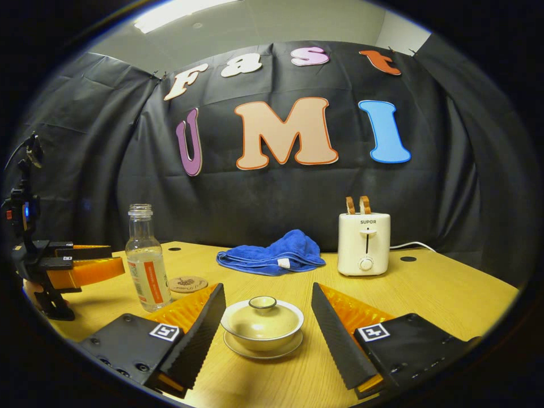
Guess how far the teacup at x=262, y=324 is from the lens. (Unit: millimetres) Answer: 137
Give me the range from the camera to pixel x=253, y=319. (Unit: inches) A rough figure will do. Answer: 6
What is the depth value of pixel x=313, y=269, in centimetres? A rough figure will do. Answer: 48
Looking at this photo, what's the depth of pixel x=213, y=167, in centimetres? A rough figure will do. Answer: 75
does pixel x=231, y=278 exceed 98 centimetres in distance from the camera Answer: No.
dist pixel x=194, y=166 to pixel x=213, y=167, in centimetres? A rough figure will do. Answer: 10
